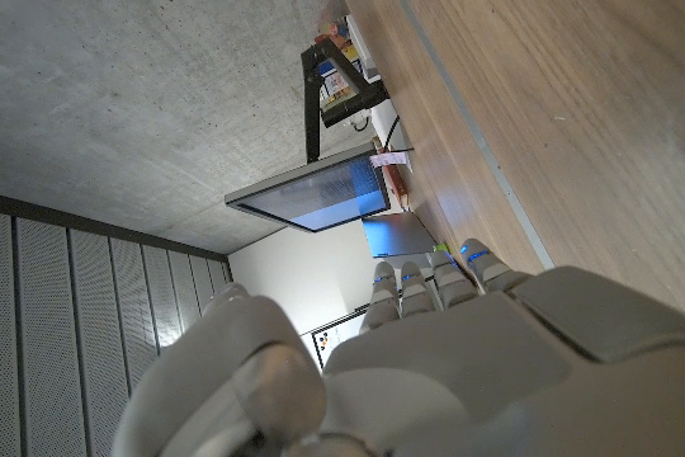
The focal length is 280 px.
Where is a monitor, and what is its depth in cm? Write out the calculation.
Location: (329, 192)
Edges: (259, 215), (382, 174)
Apparent span = √((382 - 259)² + (215 - 174)²) = 130 px
Physical span ≈ 35.7 cm
Depth = focal length · physical span / apparent span = 280 · 35.7 / 130 = 76.9 cm
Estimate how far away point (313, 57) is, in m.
0.799
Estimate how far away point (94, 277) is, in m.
1.472
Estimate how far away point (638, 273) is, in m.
0.160
